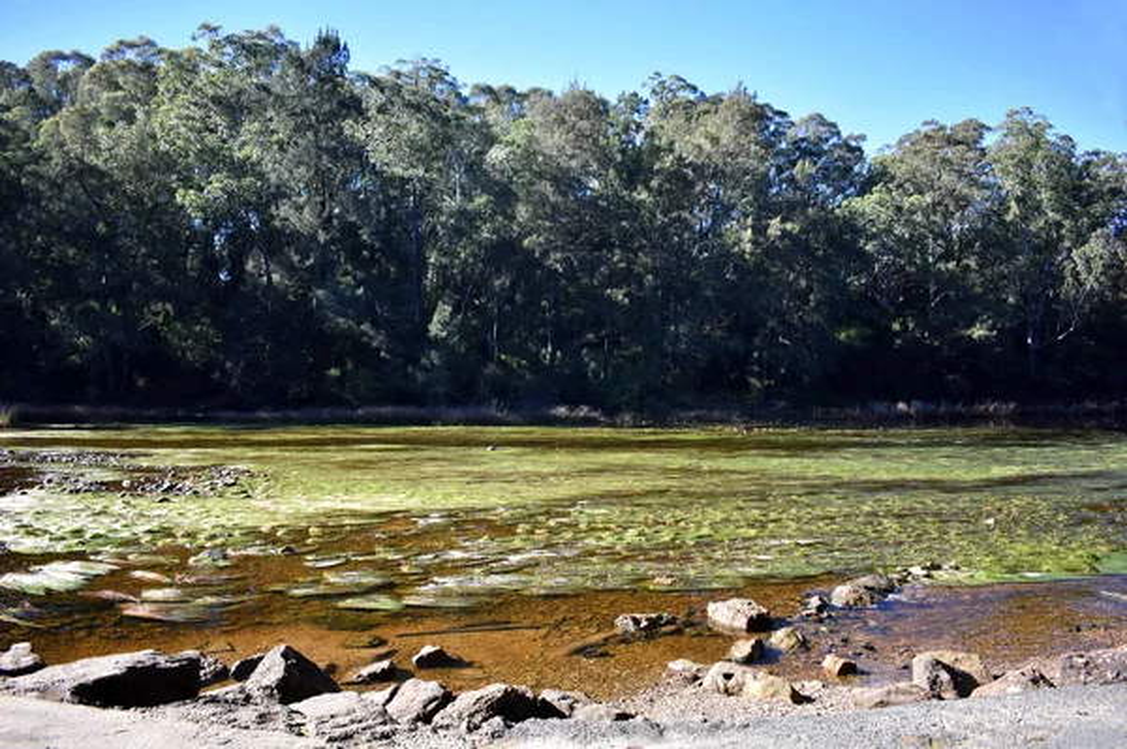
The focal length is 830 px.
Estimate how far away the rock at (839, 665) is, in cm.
516.8
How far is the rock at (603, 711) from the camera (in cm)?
406.2
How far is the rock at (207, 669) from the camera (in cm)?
490.2
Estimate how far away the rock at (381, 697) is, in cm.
434.4
